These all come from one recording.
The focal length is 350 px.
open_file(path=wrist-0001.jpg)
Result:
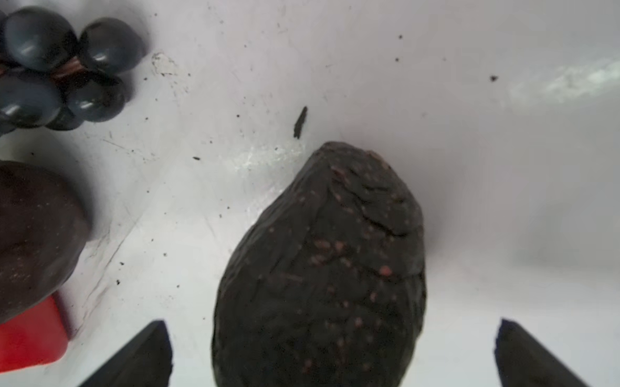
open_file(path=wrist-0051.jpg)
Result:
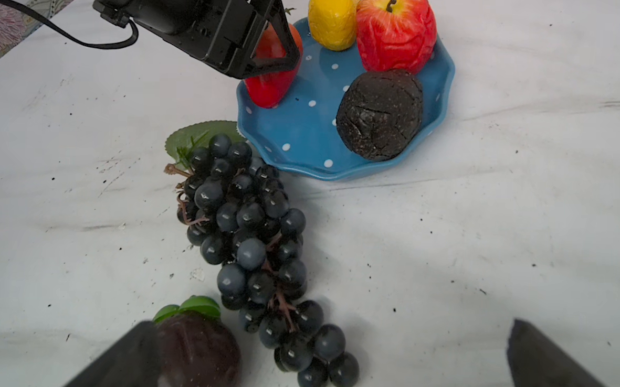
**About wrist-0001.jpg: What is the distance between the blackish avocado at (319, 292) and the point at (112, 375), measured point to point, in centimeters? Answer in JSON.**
{"estimate_cm": 4.6}

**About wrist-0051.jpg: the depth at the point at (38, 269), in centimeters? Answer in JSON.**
{"estimate_cm": 33.0}

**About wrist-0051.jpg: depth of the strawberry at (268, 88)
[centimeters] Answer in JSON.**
{"estimate_cm": 30.9}

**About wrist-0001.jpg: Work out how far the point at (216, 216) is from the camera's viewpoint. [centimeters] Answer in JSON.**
{"estimate_cm": 14.9}

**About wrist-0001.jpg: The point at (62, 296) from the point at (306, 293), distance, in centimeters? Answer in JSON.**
{"estimate_cm": 18.3}

